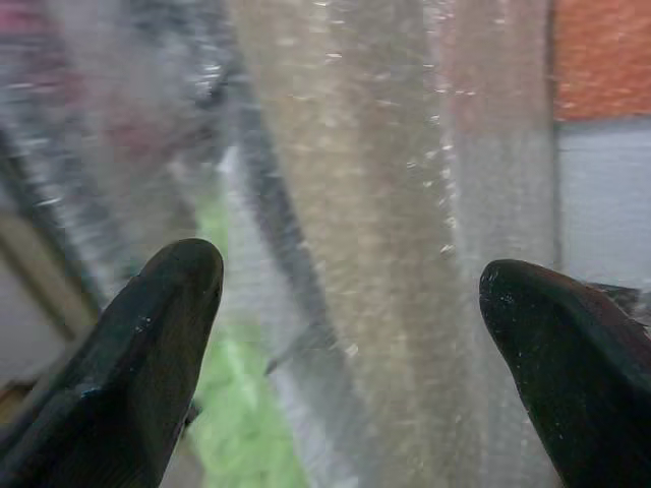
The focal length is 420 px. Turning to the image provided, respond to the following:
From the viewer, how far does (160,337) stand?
0.07m

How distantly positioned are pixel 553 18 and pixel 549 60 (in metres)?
0.03

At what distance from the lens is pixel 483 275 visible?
10.3cm

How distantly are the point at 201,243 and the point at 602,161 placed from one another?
0.33 metres

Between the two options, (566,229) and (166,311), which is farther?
(566,229)

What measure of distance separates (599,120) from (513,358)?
0.951 ft

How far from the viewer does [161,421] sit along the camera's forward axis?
69mm

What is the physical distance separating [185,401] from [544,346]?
6.9 cm

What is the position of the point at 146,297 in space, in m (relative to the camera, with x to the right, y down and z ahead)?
(-0.030, 0.009, 0.069)

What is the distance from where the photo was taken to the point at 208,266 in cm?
9.0

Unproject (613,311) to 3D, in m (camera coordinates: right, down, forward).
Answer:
(0.047, 0.011, 0.067)

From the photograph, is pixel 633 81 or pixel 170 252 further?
pixel 633 81

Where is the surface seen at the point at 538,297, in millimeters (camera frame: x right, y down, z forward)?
(40, 10, 77)

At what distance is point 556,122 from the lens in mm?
315

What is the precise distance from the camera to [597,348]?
0.06 meters

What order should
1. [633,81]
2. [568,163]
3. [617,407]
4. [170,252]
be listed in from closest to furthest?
[617,407] → [170,252] → [633,81] → [568,163]

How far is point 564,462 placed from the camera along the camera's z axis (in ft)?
0.23

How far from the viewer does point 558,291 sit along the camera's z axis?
74 millimetres

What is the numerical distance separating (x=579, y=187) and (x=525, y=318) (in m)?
0.31

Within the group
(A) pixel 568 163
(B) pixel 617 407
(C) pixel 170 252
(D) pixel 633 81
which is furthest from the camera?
(A) pixel 568 163

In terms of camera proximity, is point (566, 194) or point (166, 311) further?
point (566, 194)

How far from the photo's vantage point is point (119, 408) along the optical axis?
0.187 feet

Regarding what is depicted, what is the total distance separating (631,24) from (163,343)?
13.10 inches
